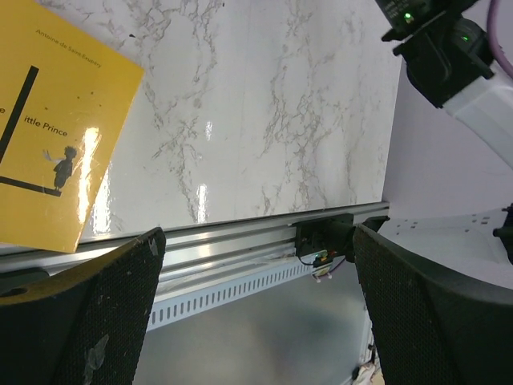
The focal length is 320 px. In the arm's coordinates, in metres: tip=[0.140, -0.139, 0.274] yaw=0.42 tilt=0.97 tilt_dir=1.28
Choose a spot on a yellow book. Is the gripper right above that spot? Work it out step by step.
Yellow book: pixel (68, 88)
Where the gripper would land: (93, 176)
Offset right in the image: about -0.014 m
Offset up in the image: about 0.088 m
Image right, in the arm's axes = (cos(yaw), sin(yaw)) = (cos(0.42), sin(0.42)) = (0.913, 0.408)
Image up, in the arm's axes = (-sin(yaw), cos(yaw)) = (-0.408, 0.913)
Move = offset right * image right + offset up * image up = -0.014 * (0.913, 0.408) + 0.088 * (-0.408, 0.913) = (-0.049, 0.075) m
Target = tip + move = (0.140, -0.139) + (-0.049, 0.075) = (0.091, -0.064) m
Length of the move = sqrt((-0.049)^2 + 0.075^2) = 0.090 m
Lined up (within 0.02 m)? 0.090 >= 0.02, so no
